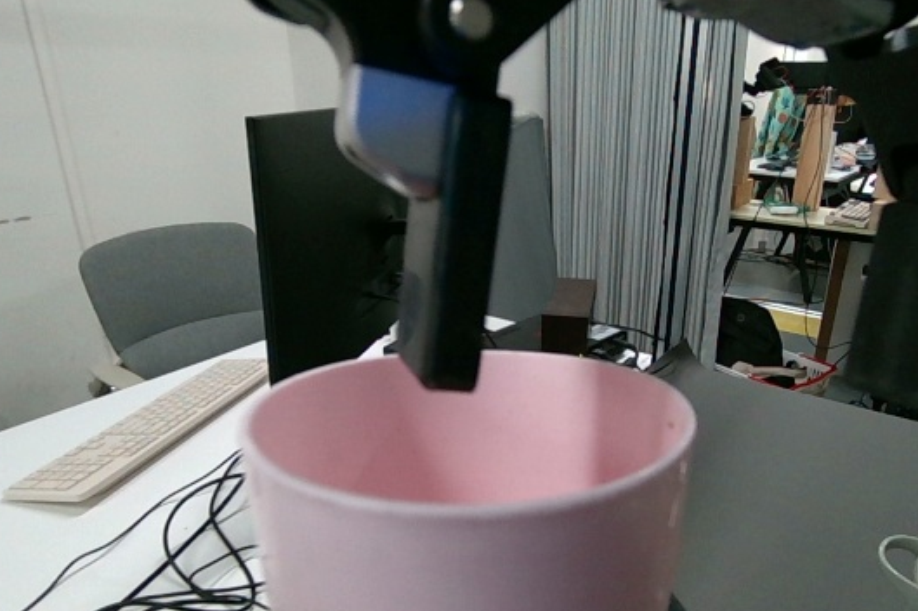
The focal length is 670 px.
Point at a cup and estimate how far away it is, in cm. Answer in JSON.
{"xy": [469, 549], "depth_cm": 7.4}
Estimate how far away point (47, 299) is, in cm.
196.8
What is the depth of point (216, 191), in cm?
231.6
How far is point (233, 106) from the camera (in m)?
2.31
